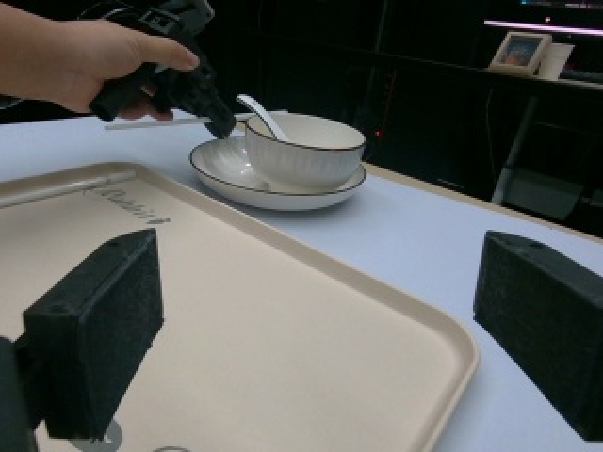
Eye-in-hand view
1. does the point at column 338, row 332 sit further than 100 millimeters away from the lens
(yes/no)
Yes.
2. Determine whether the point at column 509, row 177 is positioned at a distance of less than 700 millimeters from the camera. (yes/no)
No.
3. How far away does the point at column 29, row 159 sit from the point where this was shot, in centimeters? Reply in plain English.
The range from the camera to the point at column 29, row 159 is 43.0 centimeters.
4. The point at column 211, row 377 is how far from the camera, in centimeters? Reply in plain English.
The point at column 211, row 377 lies at roughly 20.4 centimeters from the camera.
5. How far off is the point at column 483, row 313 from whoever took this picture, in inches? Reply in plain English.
The distance between the lens and the point at column 483, row 313 is 4.1 inches.
